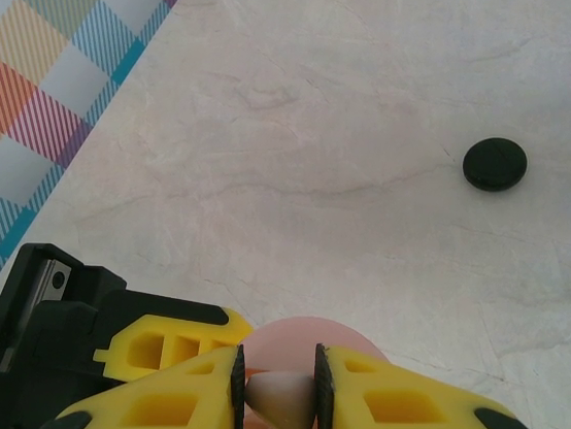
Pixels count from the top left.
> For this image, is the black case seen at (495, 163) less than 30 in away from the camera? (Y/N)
Y
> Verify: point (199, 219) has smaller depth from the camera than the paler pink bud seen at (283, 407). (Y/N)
N
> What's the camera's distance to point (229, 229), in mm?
I'd estimate 454 mm.
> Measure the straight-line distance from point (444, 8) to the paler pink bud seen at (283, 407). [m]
Roughly 0.492 m.
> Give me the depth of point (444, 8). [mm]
455 mm or so.
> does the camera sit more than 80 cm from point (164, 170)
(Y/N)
N
